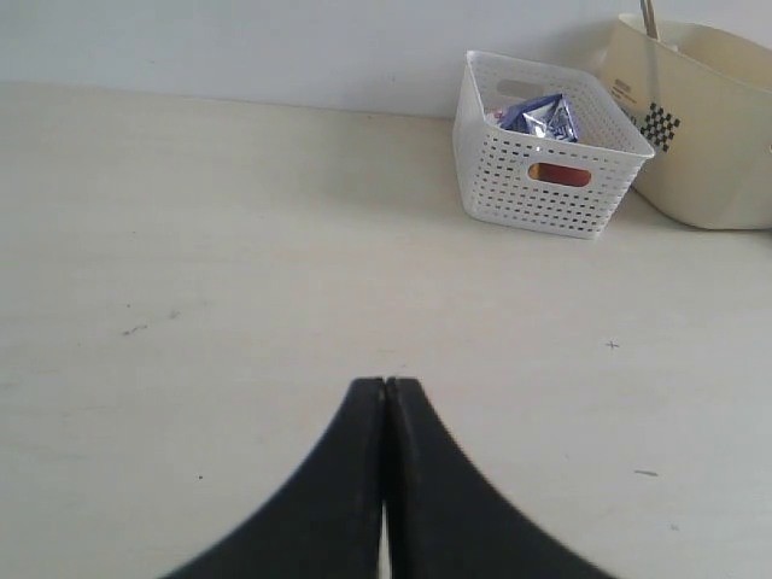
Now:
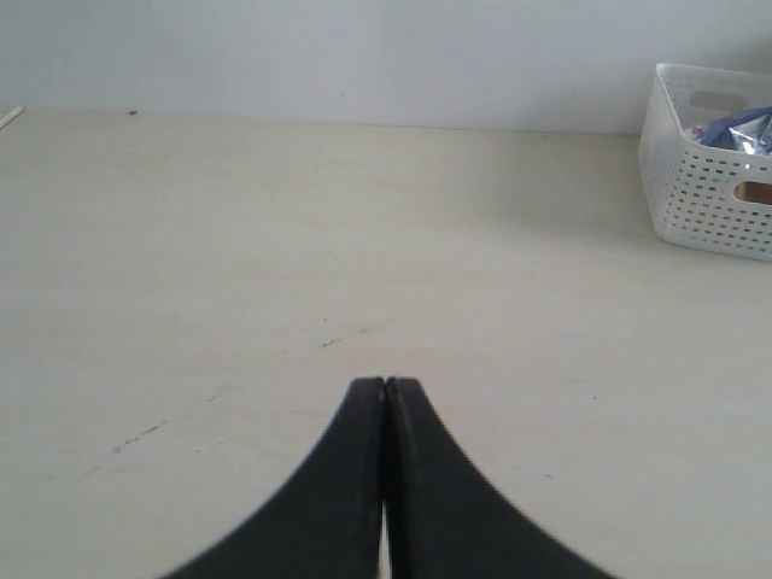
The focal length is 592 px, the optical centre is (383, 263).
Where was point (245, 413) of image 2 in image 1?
[28, 414]
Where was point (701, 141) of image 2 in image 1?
[501, 125]
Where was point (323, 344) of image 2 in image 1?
[126, 332]
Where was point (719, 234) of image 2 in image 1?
[517, 211]
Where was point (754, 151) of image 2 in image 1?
[544, 135]
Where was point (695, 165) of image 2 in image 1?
[495, 147]
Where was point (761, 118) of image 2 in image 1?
[549, 105]
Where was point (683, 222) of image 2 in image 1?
[487, 200]
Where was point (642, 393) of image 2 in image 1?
[447, 359]
